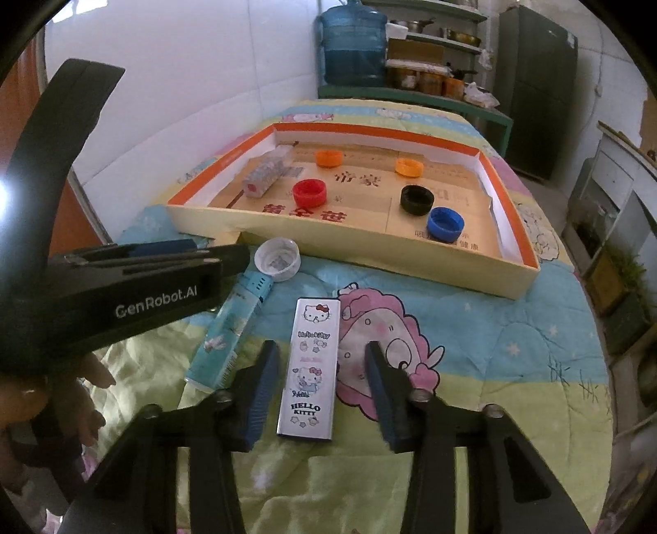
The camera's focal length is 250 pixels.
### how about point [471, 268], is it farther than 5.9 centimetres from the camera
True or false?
True

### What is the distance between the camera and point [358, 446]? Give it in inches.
4.0 inches

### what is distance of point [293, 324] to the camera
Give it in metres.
0.136 metres

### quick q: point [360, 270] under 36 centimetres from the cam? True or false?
True

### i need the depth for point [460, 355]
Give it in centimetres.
12.6 centimetres

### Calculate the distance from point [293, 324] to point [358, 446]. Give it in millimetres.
73 millimetres

